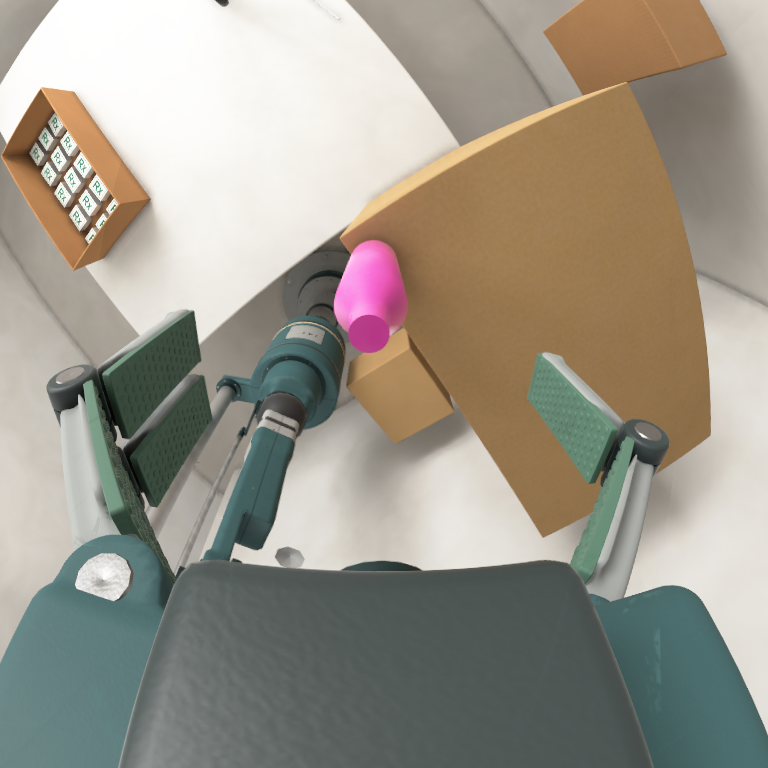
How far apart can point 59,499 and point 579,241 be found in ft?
8.667

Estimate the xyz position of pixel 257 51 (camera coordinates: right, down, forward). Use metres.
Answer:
(-0.438, -1.152, 0.882)

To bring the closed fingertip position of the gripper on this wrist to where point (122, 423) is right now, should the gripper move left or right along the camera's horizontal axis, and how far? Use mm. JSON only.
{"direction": "left", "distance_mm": 82}

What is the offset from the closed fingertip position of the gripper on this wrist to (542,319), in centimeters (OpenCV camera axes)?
(18.9, -6.8, 22.4)

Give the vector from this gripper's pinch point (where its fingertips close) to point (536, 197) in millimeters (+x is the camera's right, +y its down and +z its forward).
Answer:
(165, -186, 156)

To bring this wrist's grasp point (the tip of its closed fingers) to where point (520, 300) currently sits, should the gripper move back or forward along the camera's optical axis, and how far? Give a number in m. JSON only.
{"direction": "forward", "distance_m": 0.213}

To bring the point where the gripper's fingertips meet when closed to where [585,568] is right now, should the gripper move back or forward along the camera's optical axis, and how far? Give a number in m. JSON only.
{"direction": "back", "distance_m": 0.110}

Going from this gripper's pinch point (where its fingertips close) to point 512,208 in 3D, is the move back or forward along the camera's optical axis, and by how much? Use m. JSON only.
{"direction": "forward", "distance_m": 0.164}

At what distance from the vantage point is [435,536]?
3.965 ft

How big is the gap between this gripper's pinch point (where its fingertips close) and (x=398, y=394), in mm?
1162

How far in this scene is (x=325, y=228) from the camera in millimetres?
1230

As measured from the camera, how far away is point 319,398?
1.126 meters

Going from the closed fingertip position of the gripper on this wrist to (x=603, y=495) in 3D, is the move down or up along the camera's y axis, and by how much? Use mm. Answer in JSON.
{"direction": "down", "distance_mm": 39}

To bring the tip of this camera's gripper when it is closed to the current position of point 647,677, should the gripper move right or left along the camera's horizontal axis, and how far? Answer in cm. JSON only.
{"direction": "right", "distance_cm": 4.0}

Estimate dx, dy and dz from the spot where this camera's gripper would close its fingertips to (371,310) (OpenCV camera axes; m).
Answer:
(0.001, -0.033, 0.022)

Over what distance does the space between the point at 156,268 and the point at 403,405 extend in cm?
112.9

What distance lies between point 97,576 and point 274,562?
1820 mm

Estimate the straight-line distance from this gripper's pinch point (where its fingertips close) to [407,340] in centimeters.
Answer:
113.7

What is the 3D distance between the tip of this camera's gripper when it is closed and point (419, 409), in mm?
1205

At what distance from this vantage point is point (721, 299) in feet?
3.521
